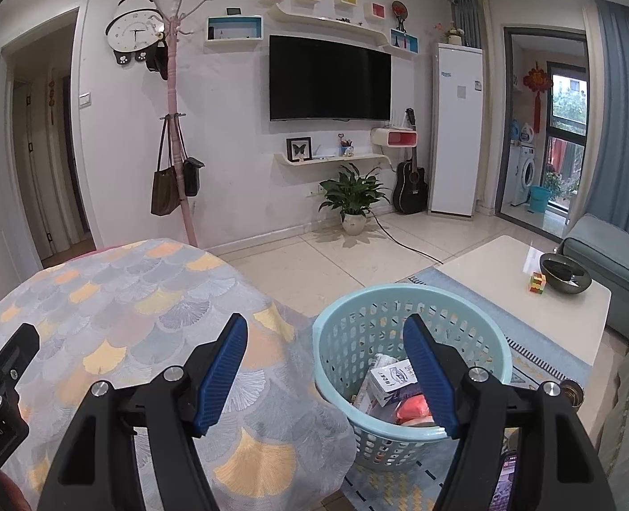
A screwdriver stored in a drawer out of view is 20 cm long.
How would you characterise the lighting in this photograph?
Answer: Bright, fairly even indoor lighting
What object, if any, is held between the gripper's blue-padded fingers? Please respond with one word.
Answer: Nothing
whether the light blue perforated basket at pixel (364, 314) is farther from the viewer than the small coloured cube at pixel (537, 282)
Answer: no
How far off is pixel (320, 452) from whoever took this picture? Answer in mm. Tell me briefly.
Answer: Somewhere near 177 mm.
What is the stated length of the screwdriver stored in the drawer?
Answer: The screwdriver is stated to be 20 cm long.
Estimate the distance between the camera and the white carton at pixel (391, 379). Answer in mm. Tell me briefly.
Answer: Close to 368 mm.
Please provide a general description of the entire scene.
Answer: The photograph shows a living room with white walls, a mounted television, decorative shelves, a guitar and a leafy plant in a pot. In the foreground, black gripper fingers with blue pads appear before a surface draped in scallop-patterned fabric and a light blue perforated basket containing several items. A white coffee table stands to the right, near a grey-blue sofa and a doorway leading to a space with a washing machine.
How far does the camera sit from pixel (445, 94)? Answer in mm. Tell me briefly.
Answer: Somewhere near 1962 mm.
